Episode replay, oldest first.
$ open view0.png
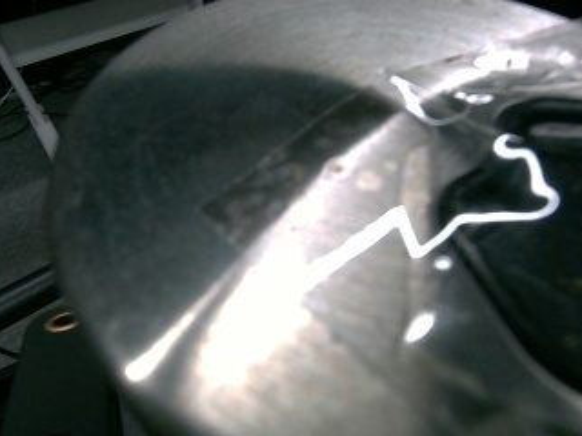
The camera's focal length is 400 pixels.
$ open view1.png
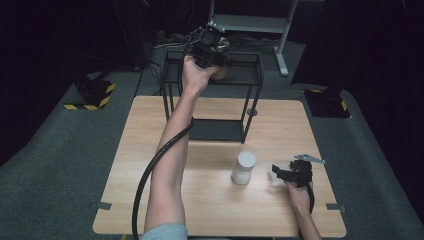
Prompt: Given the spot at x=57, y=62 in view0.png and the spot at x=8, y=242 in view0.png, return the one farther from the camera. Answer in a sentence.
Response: Looking at the spot at x=57, y=62 in view0.png and the spot at x=8, y=242 in view0.png, the one further back is the spot at x=57, y=62 in view0.png.

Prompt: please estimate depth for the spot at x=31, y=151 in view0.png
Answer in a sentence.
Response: From where the picture was taken, the spot at x=31, y=151 in view0.png is about 1.41 meters away.

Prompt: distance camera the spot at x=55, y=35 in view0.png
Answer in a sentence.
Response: The spot at x=55, y=35 in view0.png lies at roughly 1.36 meters from the camera.

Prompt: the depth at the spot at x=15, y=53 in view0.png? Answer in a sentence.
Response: From the lens, the spot at x=15, y=53 in view0.png is about 1.28 meters away.

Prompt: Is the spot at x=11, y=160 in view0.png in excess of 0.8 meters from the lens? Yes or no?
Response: Yes.

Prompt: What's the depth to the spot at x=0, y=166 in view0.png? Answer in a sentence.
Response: Seen from the camera, the spot at x=0, y=166 in view0.png lies at a depth of 1.36 meters.

